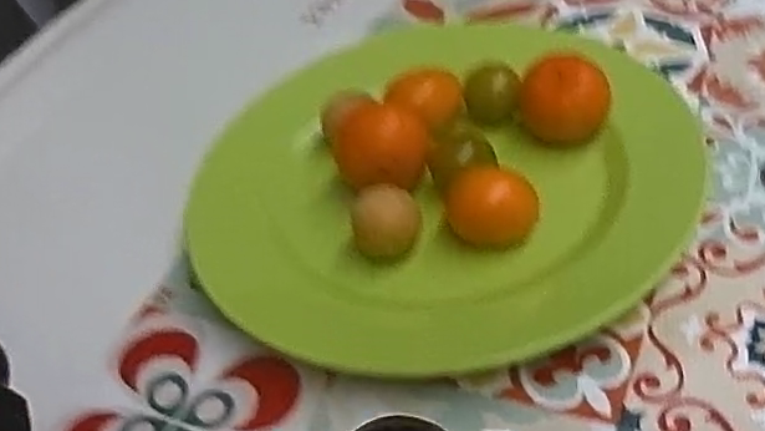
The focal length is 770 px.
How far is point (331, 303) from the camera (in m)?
0.280
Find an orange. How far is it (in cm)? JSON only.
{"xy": [565, 91], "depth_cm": 31.1}
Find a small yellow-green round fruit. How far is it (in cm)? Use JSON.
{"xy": [384, 221], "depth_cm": 28.8}
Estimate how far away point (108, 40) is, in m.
0.527
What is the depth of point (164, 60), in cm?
48.0
